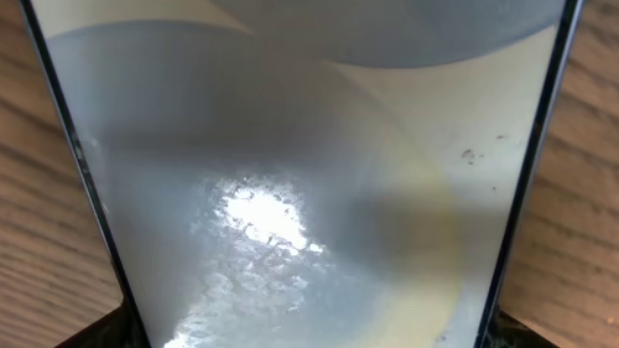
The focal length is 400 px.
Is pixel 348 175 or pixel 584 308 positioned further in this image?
pixel 584 308

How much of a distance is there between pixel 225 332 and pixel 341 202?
0.127 ft

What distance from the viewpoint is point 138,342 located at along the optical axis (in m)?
0.086

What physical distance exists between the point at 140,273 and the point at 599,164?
8.8cm

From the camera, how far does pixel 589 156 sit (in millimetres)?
73

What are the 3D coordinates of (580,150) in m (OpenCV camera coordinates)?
(0.050, -0.004, 0.073)

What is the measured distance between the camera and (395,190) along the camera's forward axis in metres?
0.064

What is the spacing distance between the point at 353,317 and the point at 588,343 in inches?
2.60

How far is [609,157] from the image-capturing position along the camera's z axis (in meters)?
0.073

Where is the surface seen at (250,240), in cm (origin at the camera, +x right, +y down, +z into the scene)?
(-1.0, 1.2, 7.0)

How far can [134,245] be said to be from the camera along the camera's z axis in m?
0.071

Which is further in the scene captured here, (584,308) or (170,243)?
(584,308)

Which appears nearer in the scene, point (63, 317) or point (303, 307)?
point (303, 307)

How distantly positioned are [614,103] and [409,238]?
0.043 m

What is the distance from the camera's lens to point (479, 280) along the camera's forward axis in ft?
0.242

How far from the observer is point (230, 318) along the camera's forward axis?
3.12 inches

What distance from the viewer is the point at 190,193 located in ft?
0.215

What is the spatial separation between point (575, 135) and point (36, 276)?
0.382ft

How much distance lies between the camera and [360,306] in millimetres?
77

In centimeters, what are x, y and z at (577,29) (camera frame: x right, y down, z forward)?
(4.2, -2.3, 6.3)
